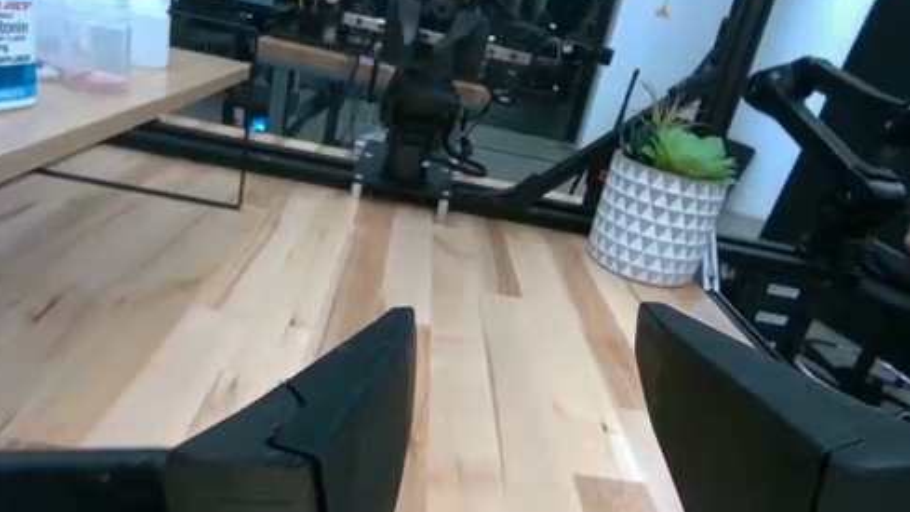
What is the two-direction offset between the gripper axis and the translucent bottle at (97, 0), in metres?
Left by 0.225 m; up by 0.061 m
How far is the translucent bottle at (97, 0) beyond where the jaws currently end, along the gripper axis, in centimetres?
27.1 cm
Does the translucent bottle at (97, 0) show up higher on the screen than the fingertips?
Yes
